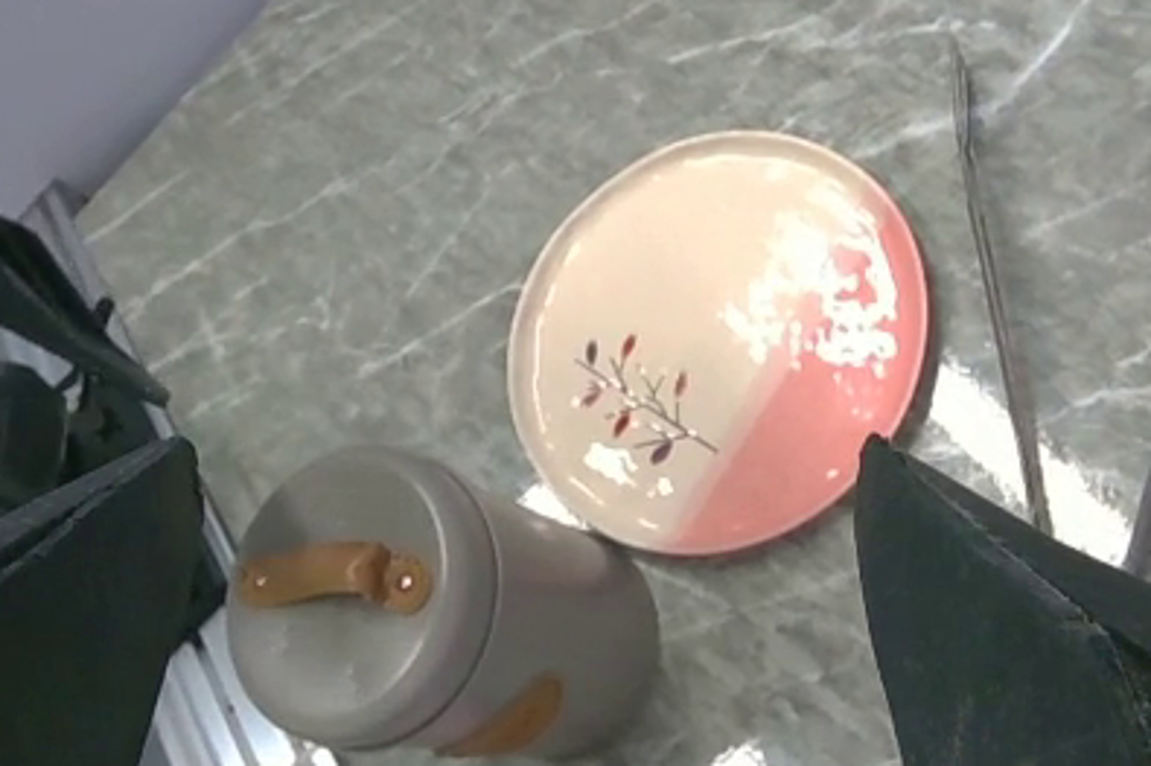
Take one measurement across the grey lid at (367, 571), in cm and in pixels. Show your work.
True span ≈ 10.2 cm
Endpoints: (333, 745), (392, 451)
Span in the image = √((392 − 333)² + (745 − 451)²) = 300 px
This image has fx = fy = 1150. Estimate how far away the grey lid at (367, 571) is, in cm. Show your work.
Distance = focal length × true span ÷ span in the image = 1150 × 10.2 ÷ 300 = 39.1 cm
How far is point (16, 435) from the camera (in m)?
0.577
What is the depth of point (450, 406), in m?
0.614
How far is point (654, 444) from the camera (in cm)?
53.9
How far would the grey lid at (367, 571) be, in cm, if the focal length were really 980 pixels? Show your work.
Distance = focal length × true span ÷ span in the image = 980 × 10.2 ÷ 300 = 33.3 cm
